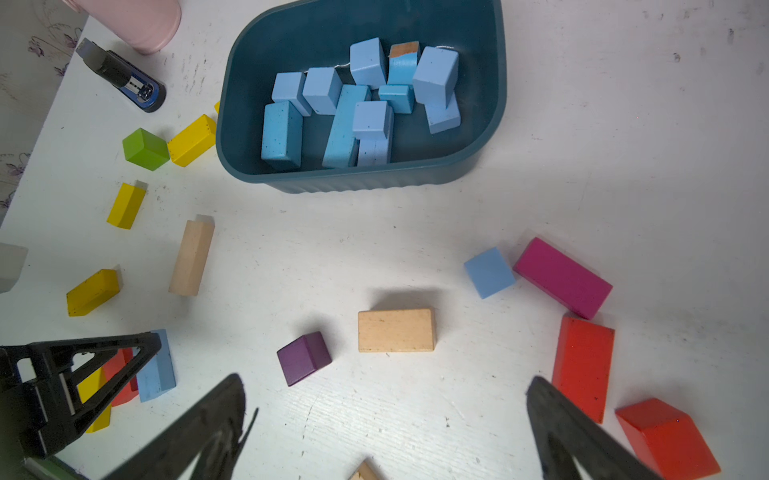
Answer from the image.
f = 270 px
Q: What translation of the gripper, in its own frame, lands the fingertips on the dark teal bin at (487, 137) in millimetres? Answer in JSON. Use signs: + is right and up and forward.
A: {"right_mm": 68, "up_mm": 63, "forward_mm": 131}
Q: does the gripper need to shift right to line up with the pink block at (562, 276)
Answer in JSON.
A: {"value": true}
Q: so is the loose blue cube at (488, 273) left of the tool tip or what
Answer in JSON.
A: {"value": false}
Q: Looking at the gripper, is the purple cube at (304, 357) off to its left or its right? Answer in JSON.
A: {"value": "left"}
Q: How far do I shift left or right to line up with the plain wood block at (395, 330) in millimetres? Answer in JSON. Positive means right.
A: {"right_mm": 6}
